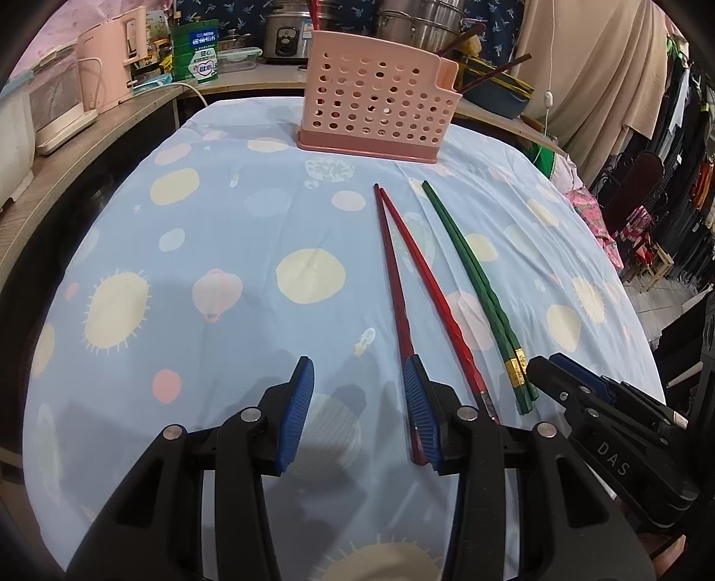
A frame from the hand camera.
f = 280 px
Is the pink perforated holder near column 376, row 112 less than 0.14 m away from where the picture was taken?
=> No
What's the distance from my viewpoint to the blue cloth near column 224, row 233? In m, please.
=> 0.19 m
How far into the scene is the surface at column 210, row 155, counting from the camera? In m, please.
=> 0.25 m
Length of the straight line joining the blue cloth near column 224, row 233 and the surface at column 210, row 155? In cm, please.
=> 14 cm
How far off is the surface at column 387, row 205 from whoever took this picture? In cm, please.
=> 24 cm
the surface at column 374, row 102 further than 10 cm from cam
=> Yes
